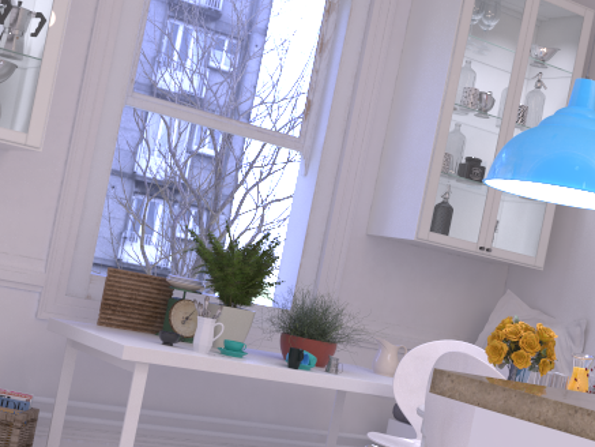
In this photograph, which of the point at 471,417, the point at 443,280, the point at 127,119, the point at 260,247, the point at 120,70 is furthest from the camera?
the point at 127,119

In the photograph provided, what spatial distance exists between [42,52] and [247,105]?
1297mm

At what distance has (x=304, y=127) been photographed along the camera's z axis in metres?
5.79

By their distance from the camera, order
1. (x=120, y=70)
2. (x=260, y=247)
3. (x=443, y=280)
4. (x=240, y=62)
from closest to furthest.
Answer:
(x=260, y=247) < (x=120, y=70) < (x=240, y=62) < (x=443, y=280)

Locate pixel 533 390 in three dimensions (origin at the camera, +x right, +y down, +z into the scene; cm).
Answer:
(41, 29, 207)

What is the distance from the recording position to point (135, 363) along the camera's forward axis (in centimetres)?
420

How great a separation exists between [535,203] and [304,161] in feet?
3.78

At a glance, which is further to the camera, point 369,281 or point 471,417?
point 369,281

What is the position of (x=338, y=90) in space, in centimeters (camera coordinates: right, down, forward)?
(19, -63, 576)

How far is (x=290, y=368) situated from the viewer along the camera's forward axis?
14.8 feet

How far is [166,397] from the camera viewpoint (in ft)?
17.5

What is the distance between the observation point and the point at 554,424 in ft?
6.21

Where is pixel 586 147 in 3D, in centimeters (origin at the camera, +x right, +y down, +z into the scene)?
(94, -25, 392)

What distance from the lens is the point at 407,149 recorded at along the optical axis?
5.70m

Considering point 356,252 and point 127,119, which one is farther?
point 127,119

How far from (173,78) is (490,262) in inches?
75.5

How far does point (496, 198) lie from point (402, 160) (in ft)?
1.60

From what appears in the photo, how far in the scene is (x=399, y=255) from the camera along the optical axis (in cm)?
596

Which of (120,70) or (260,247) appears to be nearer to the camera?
(260,247)

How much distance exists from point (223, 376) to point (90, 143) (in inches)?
48.1

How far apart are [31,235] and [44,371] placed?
22.5 inches

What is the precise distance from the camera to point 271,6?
5.67 metres

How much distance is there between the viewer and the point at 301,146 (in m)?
5.79
